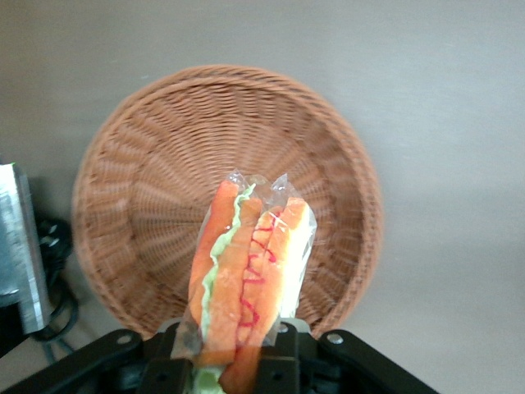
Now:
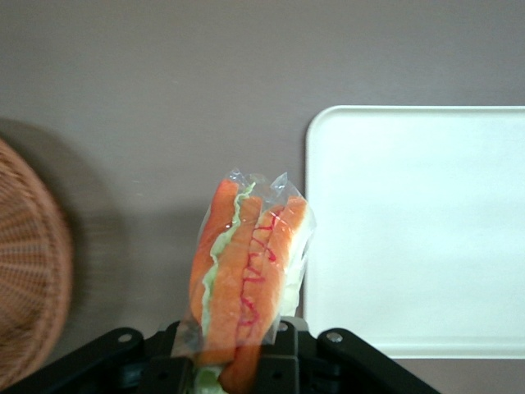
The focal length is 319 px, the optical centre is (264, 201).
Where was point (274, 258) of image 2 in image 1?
moved
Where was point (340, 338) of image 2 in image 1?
on the gripper
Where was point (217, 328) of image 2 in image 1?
moved
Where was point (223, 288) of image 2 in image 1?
moved
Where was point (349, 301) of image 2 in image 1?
out of view
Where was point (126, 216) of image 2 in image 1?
[392, 177]
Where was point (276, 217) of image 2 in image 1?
moved
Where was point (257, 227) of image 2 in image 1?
moved
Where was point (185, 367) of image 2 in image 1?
on the gripper
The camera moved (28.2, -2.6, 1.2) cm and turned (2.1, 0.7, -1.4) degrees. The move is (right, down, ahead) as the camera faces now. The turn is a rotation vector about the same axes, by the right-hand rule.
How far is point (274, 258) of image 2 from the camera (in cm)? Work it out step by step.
Match in image 1: it moved, so can't triangulate
Depth ≈ 12.8 cm
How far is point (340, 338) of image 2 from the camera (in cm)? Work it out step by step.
Match in image 1: it moves with the camera, so can't triangulate
Depth ≈ 10.8 cm
